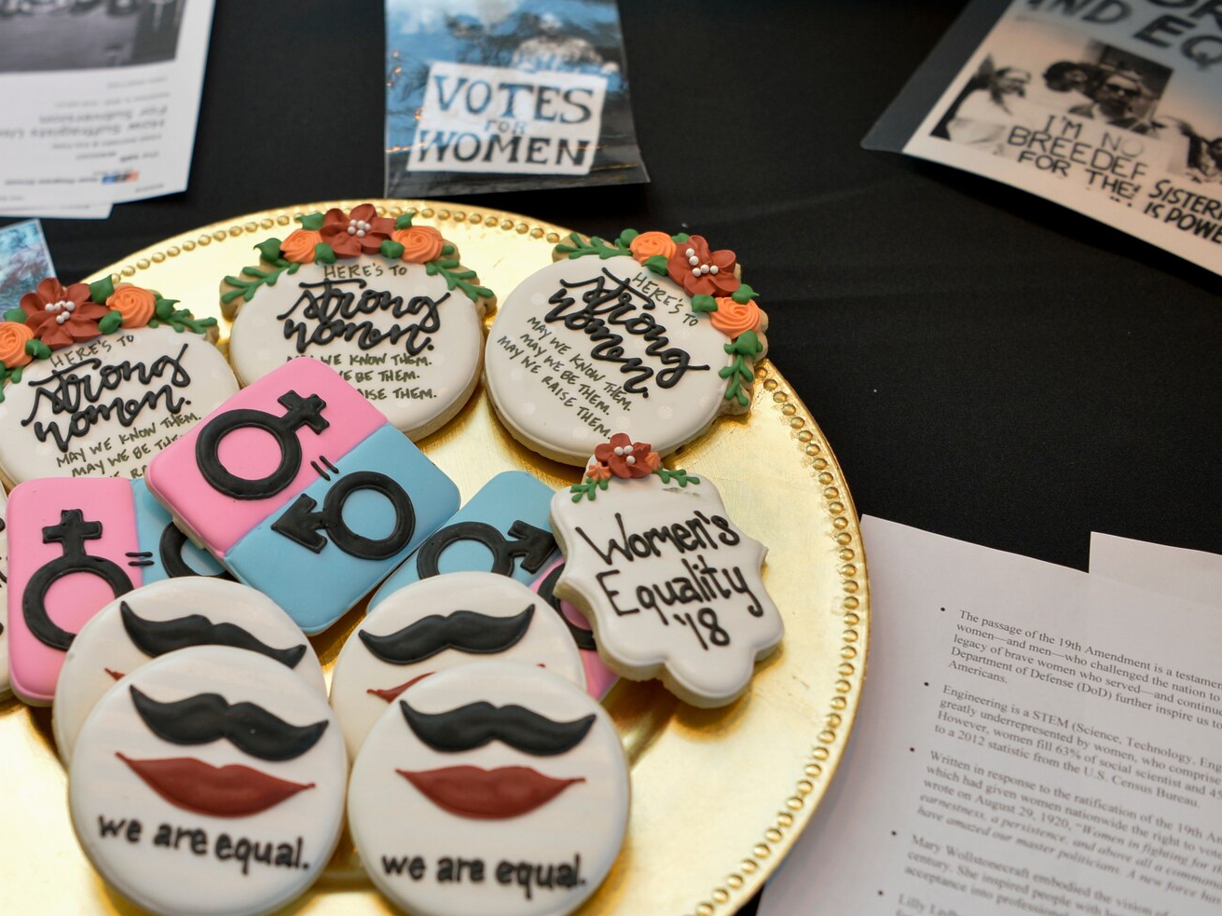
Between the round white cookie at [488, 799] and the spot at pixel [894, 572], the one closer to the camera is the round white cookie at [488, 799].
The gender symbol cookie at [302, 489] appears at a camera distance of 0.463 m.
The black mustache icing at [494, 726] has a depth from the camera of 0.414 m.
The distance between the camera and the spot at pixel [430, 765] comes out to 0.411 m.
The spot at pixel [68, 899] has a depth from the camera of 0.415 m.
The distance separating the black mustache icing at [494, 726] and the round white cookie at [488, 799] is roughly 0.022 m.
